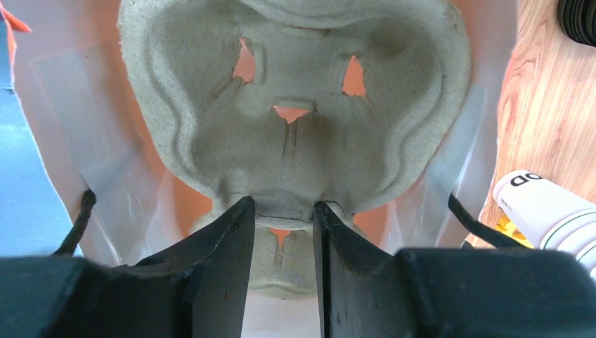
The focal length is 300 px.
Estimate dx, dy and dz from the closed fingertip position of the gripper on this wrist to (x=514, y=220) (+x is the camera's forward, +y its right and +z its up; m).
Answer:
(0.248, 0.297, -0.052)

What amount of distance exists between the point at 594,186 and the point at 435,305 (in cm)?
60.7

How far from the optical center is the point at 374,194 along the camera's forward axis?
132mm

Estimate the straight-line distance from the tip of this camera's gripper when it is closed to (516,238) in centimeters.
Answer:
47.7

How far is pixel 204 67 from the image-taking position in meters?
0.12

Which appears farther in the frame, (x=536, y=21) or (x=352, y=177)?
(x=536, y=21)

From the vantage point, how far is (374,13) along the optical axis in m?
0.09

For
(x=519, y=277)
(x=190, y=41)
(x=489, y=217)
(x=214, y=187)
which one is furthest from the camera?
(x=489, y=217)

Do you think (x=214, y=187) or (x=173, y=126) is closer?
(x=173, y=126)

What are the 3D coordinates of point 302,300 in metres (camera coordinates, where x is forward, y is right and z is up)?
(0.196, 0.005, -0.087)

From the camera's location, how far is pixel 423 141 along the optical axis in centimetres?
11.4

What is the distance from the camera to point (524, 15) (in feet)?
1.06

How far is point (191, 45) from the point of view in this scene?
10.7 cm

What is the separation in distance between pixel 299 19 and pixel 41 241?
1.655 ft

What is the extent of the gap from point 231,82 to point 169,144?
4.0 centimetres

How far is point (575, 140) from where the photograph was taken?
40.8 centimetres

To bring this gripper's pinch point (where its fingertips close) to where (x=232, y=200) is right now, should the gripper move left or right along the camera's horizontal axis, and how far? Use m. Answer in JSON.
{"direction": "left", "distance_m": 0.023}

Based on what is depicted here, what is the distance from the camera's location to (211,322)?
7.5 cm

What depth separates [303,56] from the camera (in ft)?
0.46

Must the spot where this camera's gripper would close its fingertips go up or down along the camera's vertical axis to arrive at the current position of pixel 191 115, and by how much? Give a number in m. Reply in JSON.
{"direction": "up", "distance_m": 0.037}

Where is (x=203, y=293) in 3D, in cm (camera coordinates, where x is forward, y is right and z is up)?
(6.9, -2.1, -2.9)

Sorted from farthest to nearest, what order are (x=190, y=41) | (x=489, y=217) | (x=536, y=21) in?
(x=489, y=217) → (x=536, y=21) → (x=190, y=41)

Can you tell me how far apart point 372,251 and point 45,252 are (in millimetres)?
524

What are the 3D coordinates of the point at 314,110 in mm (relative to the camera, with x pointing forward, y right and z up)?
(154, 10, 29)

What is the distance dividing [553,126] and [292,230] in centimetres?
42.6

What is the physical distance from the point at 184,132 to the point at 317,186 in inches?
2.43
